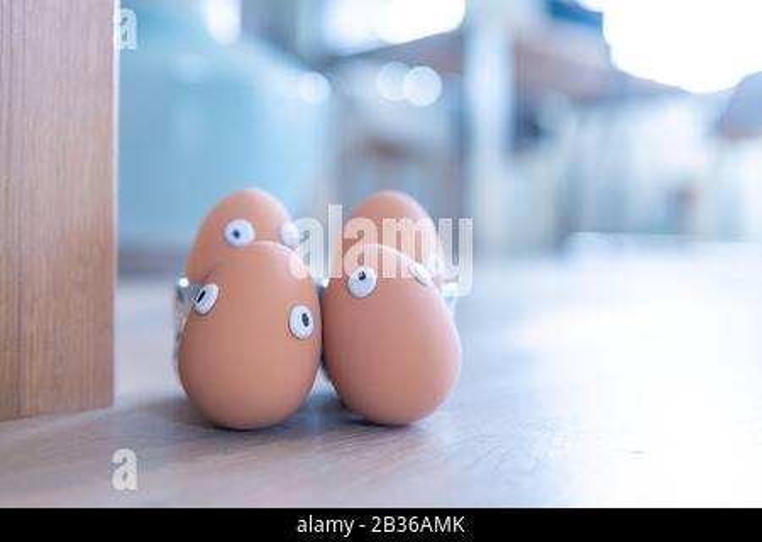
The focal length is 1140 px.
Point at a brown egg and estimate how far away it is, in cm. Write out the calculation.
Location: (253, 339)
Endpoints: (231, 427), (275, 244)
Apparent span = sqrt((275 - 231)^2 + (427 - 244)^2) = 188 px
Actual span: about 5.6 cm
Depth = focal length * actual span / apparent span = 1140 * 5.6 / 188 = 34.0 cm
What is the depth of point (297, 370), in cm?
34.1
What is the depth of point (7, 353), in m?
0.36
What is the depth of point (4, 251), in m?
0.36
